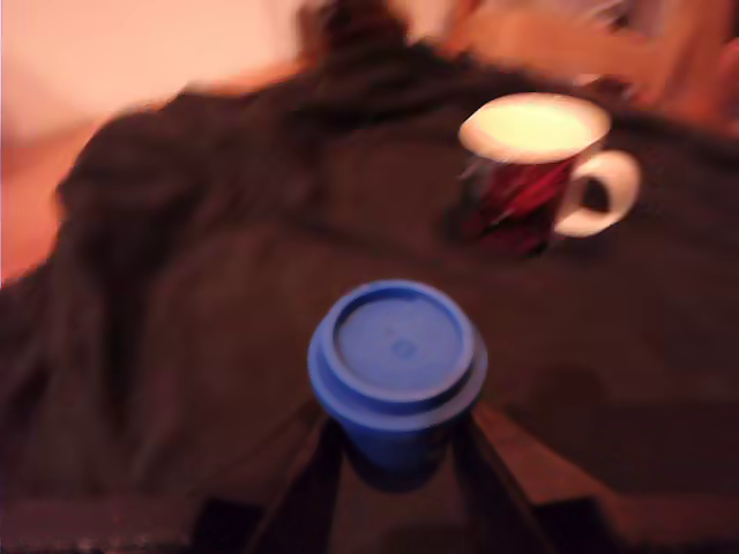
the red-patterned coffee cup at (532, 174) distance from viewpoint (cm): 31.9
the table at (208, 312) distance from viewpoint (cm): 32.0
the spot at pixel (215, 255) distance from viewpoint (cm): 36.1
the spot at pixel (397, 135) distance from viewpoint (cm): 49.1
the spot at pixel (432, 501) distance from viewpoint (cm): 22.6
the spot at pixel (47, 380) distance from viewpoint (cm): 27.8
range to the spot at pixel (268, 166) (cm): 41.2
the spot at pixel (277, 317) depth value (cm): 31.4
